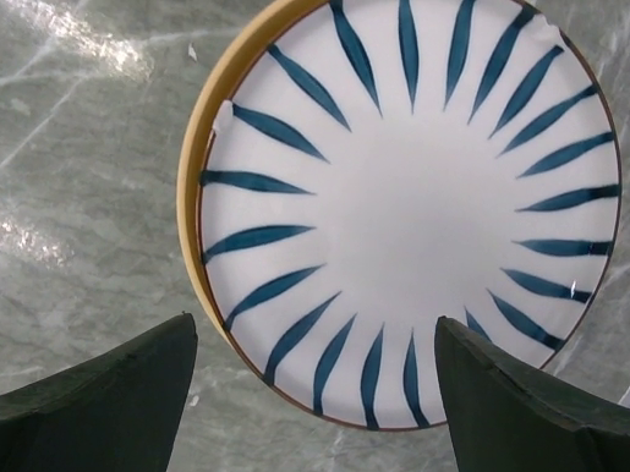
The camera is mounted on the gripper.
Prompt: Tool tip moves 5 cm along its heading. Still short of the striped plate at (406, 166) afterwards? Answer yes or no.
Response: Yes.

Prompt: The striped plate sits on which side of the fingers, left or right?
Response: Right.

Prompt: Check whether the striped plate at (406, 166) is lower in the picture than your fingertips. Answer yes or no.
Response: No.

